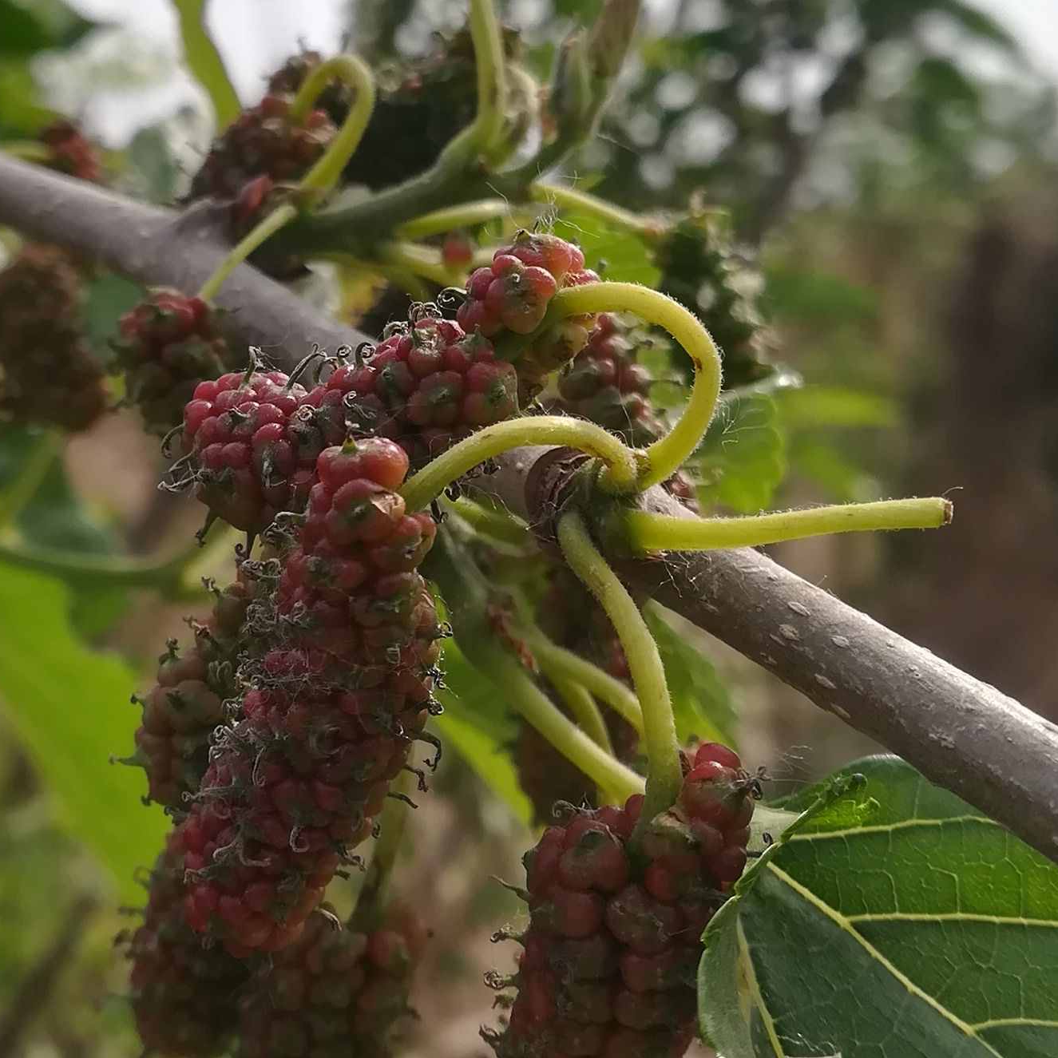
Could you tell me the width of the green stem at column 782, row 525?
0.002m
To pick up the hanging mulberry at column 318, row 707, how wide is it across?
0.011m
Measure the green stem at column 782, row 525 to the hanging mulberry at column 318, row 707, straight line.
0.031m
How long do you think the green stem at column 782, row 525 is?
0.020m
how long the hanging mulberry at column 318, row 707 is?
0.030m
